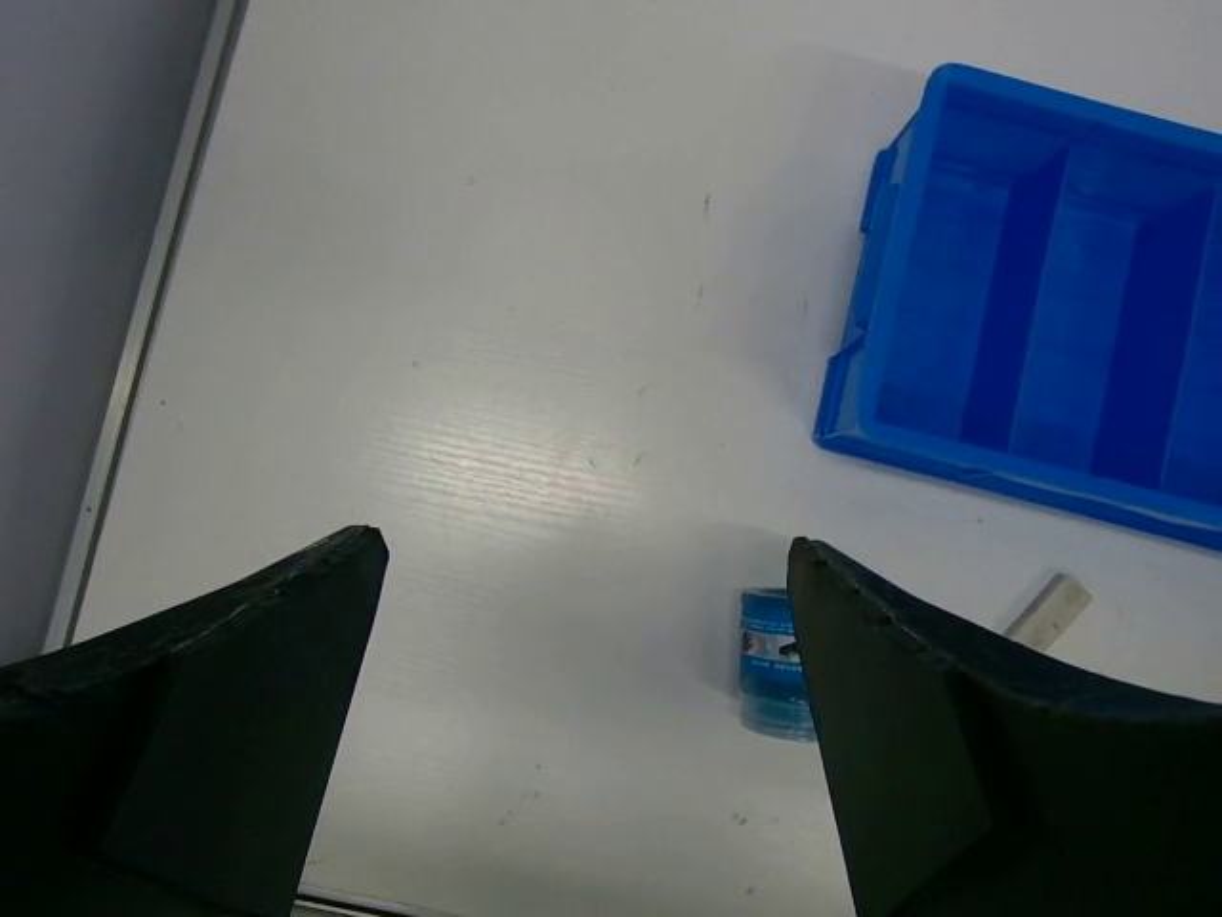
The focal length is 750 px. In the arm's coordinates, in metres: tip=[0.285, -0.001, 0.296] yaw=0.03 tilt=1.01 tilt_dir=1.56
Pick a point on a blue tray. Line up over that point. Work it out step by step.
Blue tray: at (1028, 354)
Where the gripper would land: (571, 555)
Offset right in the picture: about 0.238 m
Offset up in the picture: about 0.107 m
Picture right, in the arm's axes = (cos(yaw), sin(yaw)) = (cos(0.03), sin(0.03)) = (1.000, 0.030)
Picture up, in the arm's axes = (-sin(yaw), cos(yaw)) = (-0.030, 1.000)
Move = offset right * picture right + offset up * picture up = 0.238 * (1.000, 0.030) + 0.107 * (-0.030, 1.000) = (0.235, 0.114) m
New position = tip + move = (0.285, -0.001) + (0.235, 0.114) = (0.520, 0.113) m
Distance to move = sqrt(0.235^2 + 0.114^2) = 0.261 m
Already lined up (within 0.02 m)? 0.261 >= 0.02, so no
